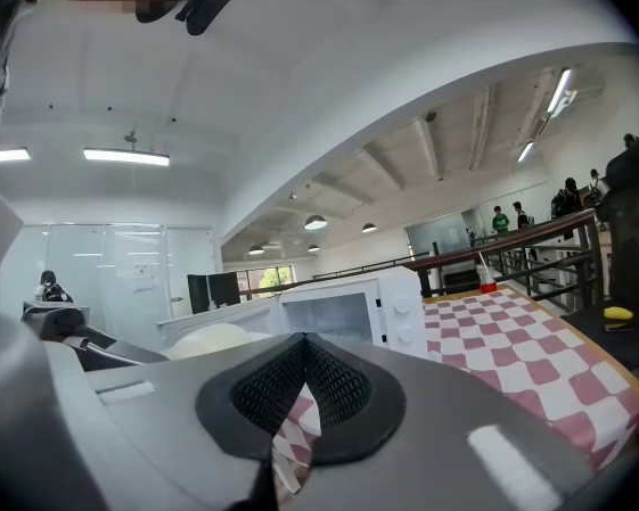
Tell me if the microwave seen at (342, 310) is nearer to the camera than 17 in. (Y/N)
N.
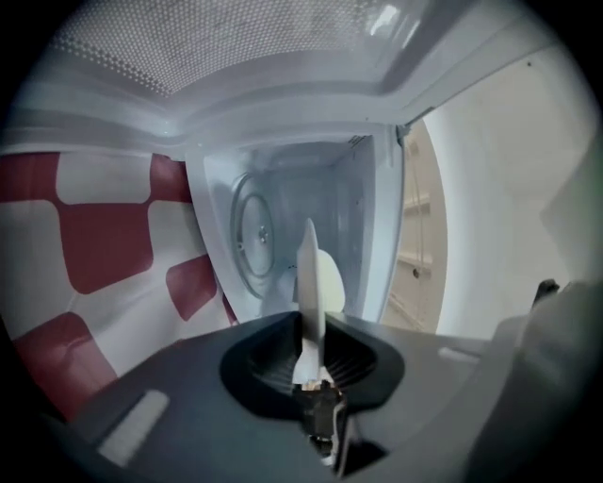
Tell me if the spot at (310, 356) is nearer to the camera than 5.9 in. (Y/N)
Y.
